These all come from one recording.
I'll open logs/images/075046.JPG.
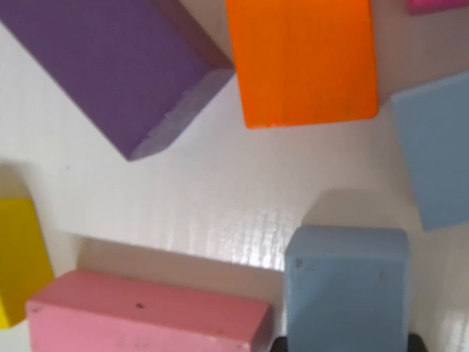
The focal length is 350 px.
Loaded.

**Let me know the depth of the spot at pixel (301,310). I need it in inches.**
3.2 in

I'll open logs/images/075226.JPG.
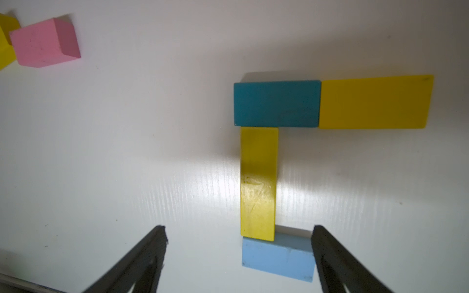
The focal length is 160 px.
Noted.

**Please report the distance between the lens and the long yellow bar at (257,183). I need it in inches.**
5.2 in

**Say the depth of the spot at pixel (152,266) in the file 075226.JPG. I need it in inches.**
3.3 in

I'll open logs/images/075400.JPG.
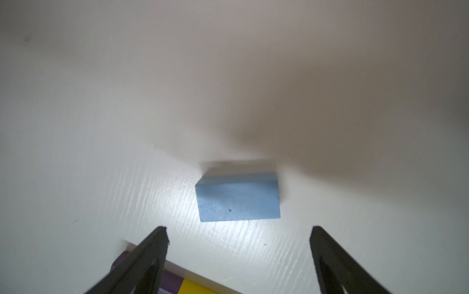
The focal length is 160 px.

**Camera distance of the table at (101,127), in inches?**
5.2 in

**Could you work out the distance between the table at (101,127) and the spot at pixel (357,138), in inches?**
7.9 in

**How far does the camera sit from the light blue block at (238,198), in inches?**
4.8 in

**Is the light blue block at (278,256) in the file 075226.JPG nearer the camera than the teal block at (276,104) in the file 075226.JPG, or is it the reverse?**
the teal block

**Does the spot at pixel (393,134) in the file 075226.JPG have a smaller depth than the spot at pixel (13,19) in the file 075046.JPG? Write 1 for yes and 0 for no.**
0

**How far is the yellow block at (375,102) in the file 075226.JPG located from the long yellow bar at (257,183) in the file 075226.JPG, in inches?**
3.7 in

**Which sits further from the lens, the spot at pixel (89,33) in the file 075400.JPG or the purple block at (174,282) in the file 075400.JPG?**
the purple block at (174,282) in the file 075400.JPG

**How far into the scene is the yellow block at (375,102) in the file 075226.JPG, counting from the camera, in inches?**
4.1 in

